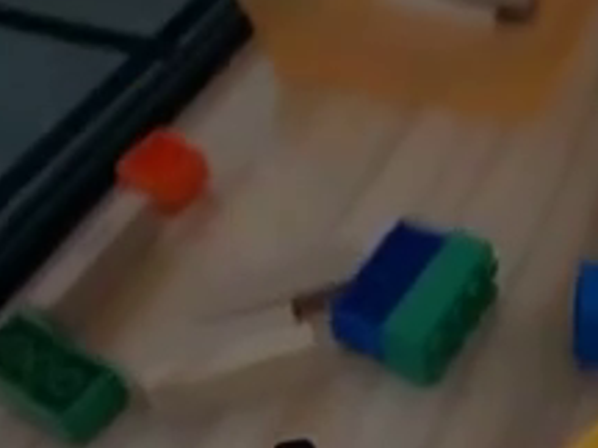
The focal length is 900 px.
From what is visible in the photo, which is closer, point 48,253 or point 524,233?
point 524,233

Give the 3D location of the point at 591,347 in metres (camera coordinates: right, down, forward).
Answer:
(0.122, 0.051, 0.359)

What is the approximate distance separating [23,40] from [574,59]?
1.99 metres

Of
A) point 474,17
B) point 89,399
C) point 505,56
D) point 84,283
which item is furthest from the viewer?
point 474,17

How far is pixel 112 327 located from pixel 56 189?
0.09 meters

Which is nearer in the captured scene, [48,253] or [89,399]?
[89,399]

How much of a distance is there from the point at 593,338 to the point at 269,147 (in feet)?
0.74

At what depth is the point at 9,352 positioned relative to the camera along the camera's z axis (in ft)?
1.33

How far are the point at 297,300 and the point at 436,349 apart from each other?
0.07 metres

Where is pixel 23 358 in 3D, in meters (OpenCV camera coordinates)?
(-0.115, 0.058, 0.401)

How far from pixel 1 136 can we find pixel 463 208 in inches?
68.65

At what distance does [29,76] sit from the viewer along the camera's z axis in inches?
86.59

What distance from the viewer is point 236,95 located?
556 millimetres

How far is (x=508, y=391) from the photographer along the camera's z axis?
1.207ft

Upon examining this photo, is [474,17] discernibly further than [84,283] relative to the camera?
Yes

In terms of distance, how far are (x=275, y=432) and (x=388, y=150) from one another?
18.5 cm

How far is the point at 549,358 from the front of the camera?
376mm

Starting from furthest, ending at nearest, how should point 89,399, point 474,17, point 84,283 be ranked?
point 474,17 > point 84,283 > point 89,399

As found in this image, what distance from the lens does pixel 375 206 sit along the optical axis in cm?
46.6

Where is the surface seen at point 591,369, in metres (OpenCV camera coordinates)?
(0.125, 0.062, 0.367)

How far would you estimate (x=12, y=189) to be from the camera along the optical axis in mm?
1910

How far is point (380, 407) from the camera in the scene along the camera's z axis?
0.37 meters

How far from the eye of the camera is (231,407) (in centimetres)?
38.8
